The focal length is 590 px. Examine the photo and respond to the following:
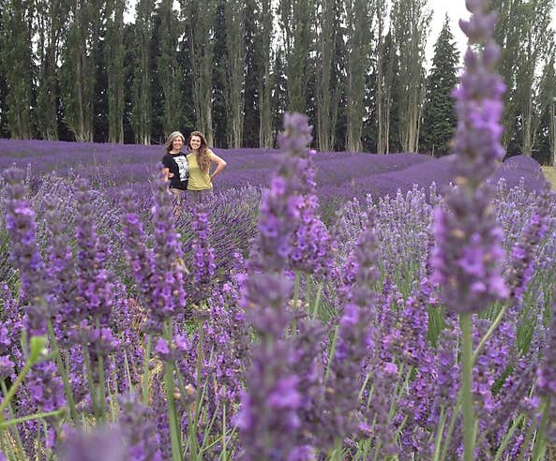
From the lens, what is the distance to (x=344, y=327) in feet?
3.06

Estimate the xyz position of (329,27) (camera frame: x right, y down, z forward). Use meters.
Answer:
(2.59, -10.14, 29.99)

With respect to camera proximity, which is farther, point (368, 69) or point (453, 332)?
point (368, 69)

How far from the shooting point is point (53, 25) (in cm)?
2568

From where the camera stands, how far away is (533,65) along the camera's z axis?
101 ft

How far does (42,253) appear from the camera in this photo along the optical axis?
14.3 ft

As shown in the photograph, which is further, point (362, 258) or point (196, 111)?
point (196, 111)

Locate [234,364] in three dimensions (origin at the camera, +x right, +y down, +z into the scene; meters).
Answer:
(-0.16, 0.49, 2.10)

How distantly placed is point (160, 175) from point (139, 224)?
0.66 feet

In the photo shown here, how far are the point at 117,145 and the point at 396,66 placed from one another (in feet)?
62.5

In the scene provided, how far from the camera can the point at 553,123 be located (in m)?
34.6

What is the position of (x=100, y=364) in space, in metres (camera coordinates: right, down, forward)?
(-0.43, 0.33, 1.42)

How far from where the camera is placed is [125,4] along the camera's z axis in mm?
27281

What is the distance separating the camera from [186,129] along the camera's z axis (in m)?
32.8

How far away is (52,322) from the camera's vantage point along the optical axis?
1705 mm

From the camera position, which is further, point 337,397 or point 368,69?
point 368,69

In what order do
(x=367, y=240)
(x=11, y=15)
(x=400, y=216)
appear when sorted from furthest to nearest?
(x=11, y=15) → (x=400, y=216) → (x=367, y=240)

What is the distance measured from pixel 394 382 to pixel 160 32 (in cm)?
3010

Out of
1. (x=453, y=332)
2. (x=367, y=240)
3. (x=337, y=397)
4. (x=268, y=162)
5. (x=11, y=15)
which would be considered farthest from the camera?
(x=11, y=15)

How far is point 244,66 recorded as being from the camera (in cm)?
3000

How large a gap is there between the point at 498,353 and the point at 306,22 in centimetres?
2881

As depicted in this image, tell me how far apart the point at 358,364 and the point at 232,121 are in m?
30.1

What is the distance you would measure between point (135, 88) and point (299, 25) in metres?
8.32
